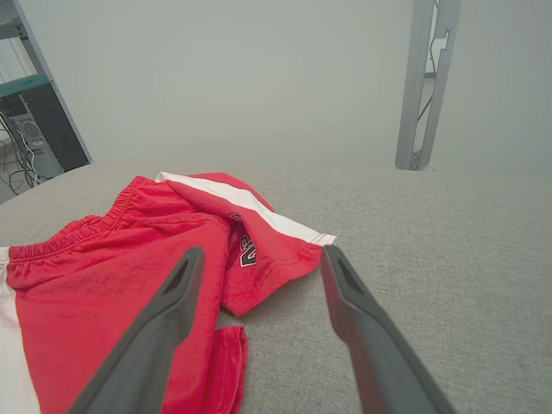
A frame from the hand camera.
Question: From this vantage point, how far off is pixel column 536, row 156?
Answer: 23.0 inches

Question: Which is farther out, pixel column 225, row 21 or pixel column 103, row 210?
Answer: pixel column 225, row 21

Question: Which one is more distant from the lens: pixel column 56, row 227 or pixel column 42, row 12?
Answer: pixel column 42, row 12

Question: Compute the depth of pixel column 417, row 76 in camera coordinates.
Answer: 23.0 inches

